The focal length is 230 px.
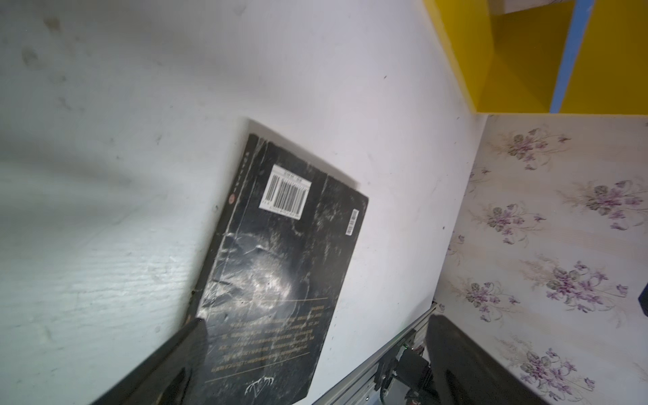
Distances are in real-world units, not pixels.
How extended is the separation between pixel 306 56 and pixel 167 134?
0.11 m

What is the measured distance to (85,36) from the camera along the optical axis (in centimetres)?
9.2

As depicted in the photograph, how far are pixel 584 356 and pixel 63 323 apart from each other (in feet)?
3.16

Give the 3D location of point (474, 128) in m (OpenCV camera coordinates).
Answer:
(0.398, -0.171, 0.582)

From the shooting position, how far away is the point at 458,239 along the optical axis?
0.76 metres

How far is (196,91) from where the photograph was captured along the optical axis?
124mm

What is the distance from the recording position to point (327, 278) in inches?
8.73

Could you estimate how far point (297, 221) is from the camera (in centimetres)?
17.9

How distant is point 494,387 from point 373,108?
0.759 feet

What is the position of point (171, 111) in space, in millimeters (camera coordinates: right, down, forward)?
(-77, -43, 119)

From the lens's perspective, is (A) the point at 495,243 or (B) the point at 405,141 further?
(A) the point at 495,243

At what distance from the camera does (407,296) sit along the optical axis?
1.664 feet

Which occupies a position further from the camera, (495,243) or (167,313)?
(495,243)

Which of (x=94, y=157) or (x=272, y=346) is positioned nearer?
(x=94, y=157)

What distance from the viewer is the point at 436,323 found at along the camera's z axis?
0.09 meters

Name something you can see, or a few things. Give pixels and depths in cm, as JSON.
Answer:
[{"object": "white desk", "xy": [105, 175], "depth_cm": 10.6}, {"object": "shelf", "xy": [490, 52], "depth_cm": 48.1}]

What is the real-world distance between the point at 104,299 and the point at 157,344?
0.04m

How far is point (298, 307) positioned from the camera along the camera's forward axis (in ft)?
0.66
